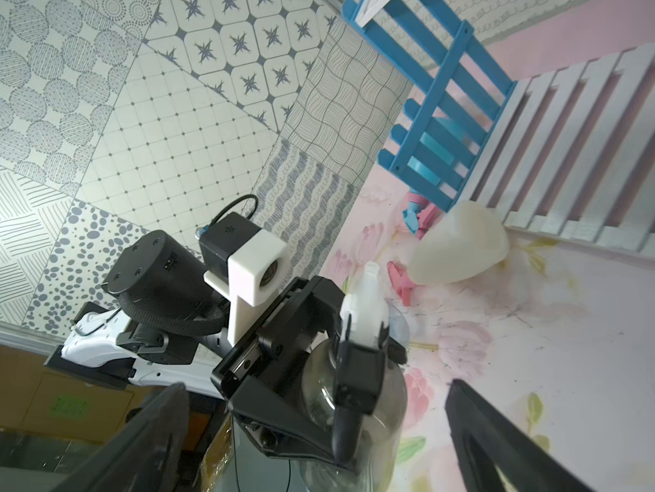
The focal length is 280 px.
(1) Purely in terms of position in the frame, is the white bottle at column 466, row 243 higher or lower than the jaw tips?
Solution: higher
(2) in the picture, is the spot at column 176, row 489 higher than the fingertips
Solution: no
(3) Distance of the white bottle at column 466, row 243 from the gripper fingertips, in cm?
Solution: 28.3 cm
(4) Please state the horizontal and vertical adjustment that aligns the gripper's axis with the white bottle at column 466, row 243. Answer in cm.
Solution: right 17.2 cm / down 5.5 cm
